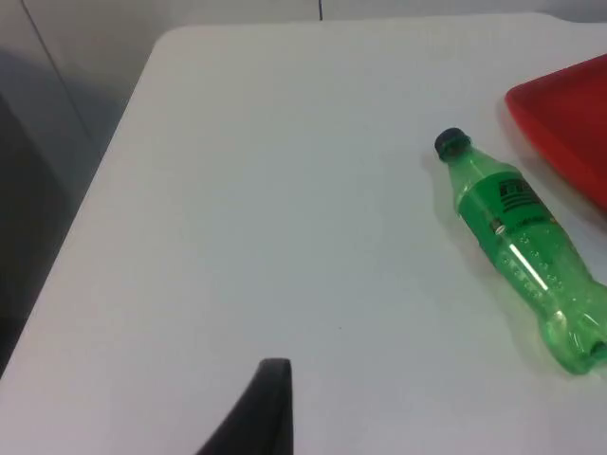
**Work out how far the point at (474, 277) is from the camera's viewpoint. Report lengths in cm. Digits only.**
47.5

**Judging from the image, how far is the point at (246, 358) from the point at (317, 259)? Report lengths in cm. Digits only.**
10.8

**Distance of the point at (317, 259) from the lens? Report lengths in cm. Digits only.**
50.1

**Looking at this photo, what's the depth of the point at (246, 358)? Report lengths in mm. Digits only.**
444

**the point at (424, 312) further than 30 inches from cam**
no

